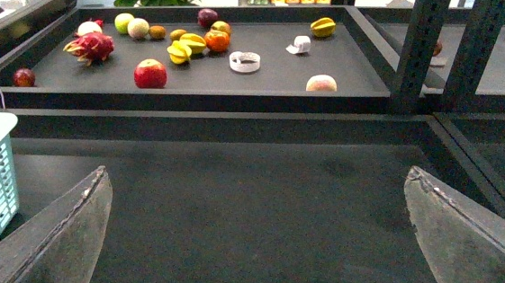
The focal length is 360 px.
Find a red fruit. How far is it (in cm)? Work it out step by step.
Pixel: (93, 46)
Edge pixels: (73, 54), (112, 41)
Span in pixels = √((112 - 73)² + (54 - 41)²) = 41 px
Actual span ≈ 13.4 cm
Distance = focal length × actual span / span in pixels = 360 × 13.4 / 41 = 117.7 cm
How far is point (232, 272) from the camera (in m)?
0.55
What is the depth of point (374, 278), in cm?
53.6
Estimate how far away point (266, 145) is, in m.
0.81
